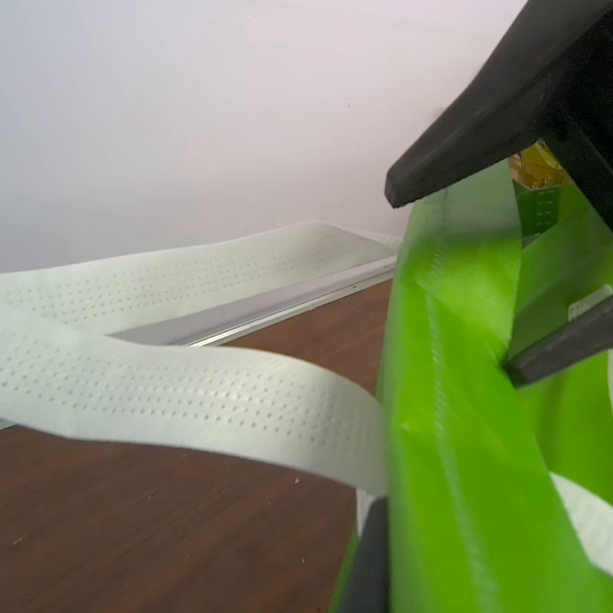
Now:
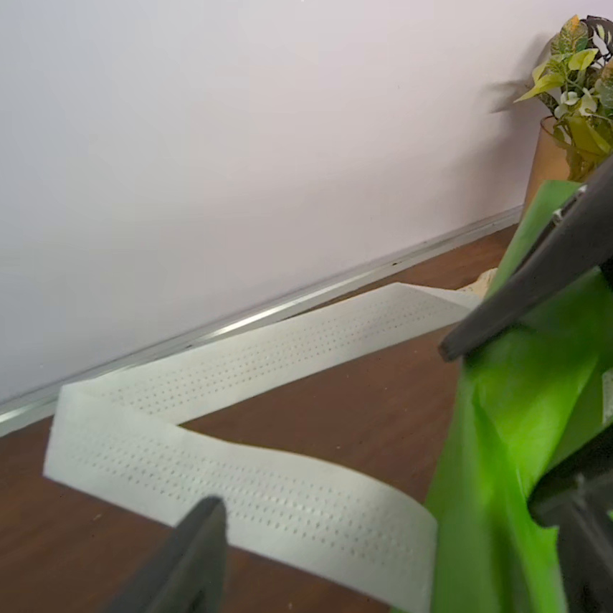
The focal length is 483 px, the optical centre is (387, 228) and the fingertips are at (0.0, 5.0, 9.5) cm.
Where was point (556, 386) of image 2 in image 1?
[488, 261]
